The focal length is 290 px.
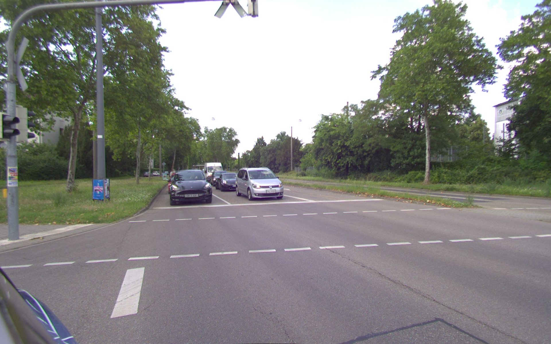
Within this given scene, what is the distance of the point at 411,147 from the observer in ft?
92.3

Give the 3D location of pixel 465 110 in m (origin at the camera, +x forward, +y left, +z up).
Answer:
(30.38, -20.57, 6.22)

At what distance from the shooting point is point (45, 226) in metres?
8.59

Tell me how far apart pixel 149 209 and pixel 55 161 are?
37.2 m

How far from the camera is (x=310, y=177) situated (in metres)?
47.1

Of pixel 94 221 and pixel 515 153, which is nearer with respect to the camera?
pixel 94 221

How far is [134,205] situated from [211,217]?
443 cm

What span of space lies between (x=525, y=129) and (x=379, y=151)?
43.9 ft

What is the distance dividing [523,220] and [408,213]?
2853 mm

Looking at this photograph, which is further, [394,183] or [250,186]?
[394,183]

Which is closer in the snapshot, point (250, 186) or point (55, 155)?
point (250, 186)

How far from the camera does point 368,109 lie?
30018mm

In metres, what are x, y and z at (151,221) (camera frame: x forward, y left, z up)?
(9.06, 3.78, -1.54)

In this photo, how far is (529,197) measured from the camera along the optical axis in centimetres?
1527

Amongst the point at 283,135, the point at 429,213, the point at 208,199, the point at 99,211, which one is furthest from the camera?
the point at 283,135

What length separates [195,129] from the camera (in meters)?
44.0

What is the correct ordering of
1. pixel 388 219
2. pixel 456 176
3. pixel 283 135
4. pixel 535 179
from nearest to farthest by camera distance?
pixel 388 219, pixel 535 179, pixel 456 176, pixel 283 135

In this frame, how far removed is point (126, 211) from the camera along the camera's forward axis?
10434mm

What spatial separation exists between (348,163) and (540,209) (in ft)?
83.8

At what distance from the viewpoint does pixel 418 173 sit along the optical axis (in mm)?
27898

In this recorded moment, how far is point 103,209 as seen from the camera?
10.6 m

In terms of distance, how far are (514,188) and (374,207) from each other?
12034mm

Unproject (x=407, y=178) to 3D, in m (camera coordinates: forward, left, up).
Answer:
(28.28, -13.47, -0.69)
